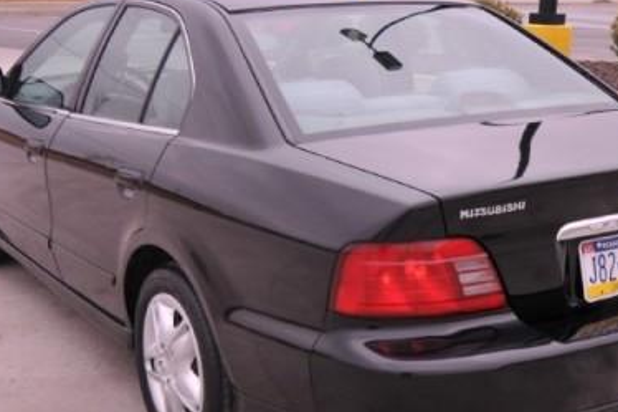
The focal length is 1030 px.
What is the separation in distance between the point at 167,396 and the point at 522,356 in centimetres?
129

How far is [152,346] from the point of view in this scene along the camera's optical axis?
3.38m

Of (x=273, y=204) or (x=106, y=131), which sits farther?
(x=106, y=131)

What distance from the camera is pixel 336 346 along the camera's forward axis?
2532 mm

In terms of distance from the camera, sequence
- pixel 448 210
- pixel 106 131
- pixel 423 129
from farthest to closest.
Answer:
1. pixel 106 131
2. pixel 423 129
3. pixel 448 210

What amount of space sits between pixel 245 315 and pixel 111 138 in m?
1.12

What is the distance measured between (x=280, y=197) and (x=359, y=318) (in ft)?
1.38

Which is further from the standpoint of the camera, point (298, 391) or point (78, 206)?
point (78, 206)

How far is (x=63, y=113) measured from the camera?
409 cm

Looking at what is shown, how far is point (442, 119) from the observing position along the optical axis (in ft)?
10.5

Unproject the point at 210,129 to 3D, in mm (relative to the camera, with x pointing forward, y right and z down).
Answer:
(3148, -299, -232)

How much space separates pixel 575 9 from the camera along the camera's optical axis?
3329 cm

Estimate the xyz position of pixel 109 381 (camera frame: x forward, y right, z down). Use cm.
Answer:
(401, -77, 68)

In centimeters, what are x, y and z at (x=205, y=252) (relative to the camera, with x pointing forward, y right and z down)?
(297, -30, 13)

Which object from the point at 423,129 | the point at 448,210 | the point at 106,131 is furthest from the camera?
the point at 106,131

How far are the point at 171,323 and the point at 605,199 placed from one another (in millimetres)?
1393

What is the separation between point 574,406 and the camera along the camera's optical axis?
8.54 feet

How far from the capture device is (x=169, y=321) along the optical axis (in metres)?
3.25

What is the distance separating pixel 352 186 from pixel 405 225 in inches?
8.2

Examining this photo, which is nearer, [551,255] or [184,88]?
[551,255]

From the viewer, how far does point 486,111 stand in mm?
3314

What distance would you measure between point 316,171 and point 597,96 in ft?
4.52

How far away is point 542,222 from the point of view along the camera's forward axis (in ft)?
8.52
